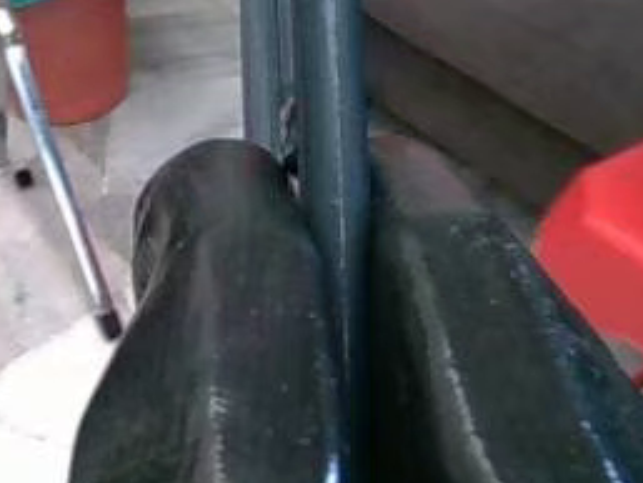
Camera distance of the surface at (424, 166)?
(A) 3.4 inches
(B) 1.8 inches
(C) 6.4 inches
A

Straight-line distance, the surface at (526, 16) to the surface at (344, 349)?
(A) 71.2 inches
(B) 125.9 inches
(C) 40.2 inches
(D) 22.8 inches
C

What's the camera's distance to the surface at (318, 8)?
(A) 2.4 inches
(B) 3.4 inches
B

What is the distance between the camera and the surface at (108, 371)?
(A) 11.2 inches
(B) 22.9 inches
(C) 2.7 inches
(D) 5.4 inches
C

